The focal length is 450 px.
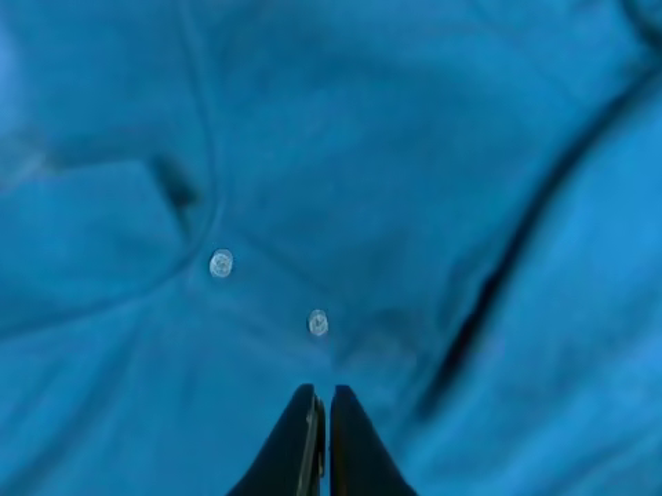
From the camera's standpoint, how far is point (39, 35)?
17.3cm

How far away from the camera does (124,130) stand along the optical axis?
19.1 centimetres

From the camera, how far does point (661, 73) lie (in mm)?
291

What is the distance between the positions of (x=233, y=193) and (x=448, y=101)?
5.12 inches

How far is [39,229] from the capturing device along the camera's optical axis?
0.581 ft

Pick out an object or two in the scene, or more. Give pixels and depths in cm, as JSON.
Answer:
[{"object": "button placket", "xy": [317, 321], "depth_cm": 23.5}]

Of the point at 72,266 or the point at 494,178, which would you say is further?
the point at 494,178

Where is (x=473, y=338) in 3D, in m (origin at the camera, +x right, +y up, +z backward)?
(0.086, -0.055, -0.270)

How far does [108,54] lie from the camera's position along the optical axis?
183 mm

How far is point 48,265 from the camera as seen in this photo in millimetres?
181

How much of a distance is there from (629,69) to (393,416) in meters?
0.27

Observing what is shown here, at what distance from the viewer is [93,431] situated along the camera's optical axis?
0.663ft

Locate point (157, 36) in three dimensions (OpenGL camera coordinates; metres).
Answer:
(-0.074, 0.090, -0.189)

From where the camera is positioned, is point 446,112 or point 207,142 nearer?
point 207,142

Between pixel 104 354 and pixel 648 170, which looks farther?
pixel 648 170

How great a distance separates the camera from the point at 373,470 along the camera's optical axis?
60mm

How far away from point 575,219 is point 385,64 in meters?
0.16

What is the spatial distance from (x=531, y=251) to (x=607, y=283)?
0.08 meters
